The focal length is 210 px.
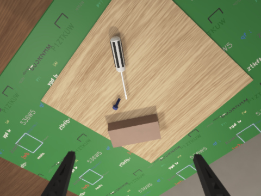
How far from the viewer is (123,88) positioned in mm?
417

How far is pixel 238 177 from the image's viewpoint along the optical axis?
0.642 meters

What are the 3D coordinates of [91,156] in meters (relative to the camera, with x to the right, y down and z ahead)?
(-0.099, 0.146, 0.527)

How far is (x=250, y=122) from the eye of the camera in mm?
494

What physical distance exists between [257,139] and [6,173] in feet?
6.712

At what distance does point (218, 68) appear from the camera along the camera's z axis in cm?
41.5

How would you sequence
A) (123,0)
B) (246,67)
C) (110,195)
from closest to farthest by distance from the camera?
1. (123,0)
2. (246,67)
3. (110,195)

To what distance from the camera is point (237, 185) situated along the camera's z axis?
2.079 feet

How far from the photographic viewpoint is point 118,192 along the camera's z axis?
24.01 inches

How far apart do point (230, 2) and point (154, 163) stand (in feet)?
1.306

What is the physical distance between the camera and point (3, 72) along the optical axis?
0.398m

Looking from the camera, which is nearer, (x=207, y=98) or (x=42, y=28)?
(x=42, y=28)

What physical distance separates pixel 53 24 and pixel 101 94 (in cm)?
15.8

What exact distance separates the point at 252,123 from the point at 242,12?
0.260 meters

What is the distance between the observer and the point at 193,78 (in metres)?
0.423

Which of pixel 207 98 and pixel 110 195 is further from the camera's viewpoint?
pixel 110 195

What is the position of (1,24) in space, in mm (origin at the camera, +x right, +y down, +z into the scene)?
(-763, -435, 1230)
